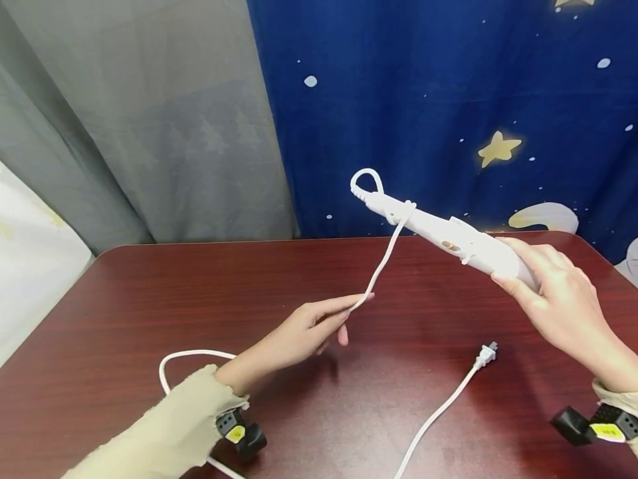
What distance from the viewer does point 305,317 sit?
35.0 centimetres

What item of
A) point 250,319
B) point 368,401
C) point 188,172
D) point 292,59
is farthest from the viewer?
point 188,172

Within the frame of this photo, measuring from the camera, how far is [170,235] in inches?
27.11

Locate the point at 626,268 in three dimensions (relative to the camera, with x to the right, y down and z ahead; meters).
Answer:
(0.555, 0.057, 0.519)

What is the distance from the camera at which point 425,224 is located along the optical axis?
0.328 m

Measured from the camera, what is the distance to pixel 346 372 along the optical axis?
0.424 m

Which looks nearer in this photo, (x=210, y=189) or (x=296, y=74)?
(x=296, y=74)

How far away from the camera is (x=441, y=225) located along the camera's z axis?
333mm

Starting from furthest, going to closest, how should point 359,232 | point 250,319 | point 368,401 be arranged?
point 359,232 > point 250,319 > point 368,401

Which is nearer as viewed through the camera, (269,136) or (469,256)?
(469,256)

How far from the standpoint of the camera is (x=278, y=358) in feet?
1.063

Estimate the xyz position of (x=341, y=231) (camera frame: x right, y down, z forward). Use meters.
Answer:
(0.049, -0.018, 0.657)

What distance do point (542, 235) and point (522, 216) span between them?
0.080m

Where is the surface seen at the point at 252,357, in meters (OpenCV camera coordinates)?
(-0.065, 0.131, 0.321)

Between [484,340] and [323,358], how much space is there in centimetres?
23.9

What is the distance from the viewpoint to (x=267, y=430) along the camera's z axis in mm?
376

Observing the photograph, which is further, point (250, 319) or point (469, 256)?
point (250, 319)

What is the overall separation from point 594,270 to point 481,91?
0.426 metres

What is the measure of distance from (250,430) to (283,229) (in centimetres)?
41.6

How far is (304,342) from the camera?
34.0cm

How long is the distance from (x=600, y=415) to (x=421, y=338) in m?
0.226

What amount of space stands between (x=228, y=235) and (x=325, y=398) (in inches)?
16.52

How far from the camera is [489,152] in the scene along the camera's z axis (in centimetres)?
52.2
